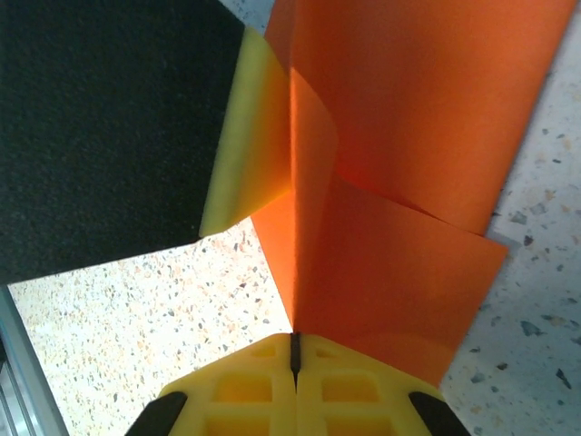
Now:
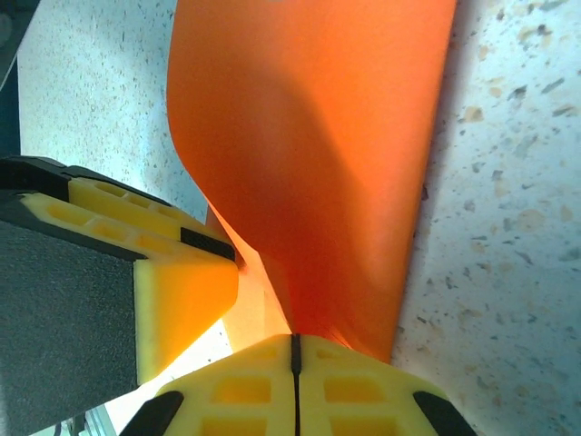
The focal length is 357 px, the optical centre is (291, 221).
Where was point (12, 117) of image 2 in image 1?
out of view
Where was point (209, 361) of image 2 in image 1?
[241, 286]
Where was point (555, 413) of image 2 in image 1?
out of view
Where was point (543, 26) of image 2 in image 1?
out of view
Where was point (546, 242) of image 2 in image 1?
out of view
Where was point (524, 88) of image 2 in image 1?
out of view
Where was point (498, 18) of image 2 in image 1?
out of view
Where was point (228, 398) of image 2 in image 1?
on the gripper
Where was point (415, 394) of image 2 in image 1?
on the gripper
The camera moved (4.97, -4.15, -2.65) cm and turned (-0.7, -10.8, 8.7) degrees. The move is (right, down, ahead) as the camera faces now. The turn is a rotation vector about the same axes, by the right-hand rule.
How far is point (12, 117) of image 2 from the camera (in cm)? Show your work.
In image 1: out of view, so can't triangulate
Estimated depth ≈ 55.1 cm
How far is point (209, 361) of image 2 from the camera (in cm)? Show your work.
In image 1: (241, 286)
Lens distortion: small
With the camera's turn undone = (241, 286) rotated by (0.7, 10.8, -8.7) degrees = (318, 283)
Disparity in x = 318 − 209 = 109 px
Pixels from centre = 318 − 291 = 27 px
Depth = (focal length × move right − pixels from centre × move ahead) / disparity = (357 × 4.97 − 27 × (-2.65)) / 109 = (1774.29 − (-71.55)) / 109 = 1845.84 / 109 = 16.9 cm
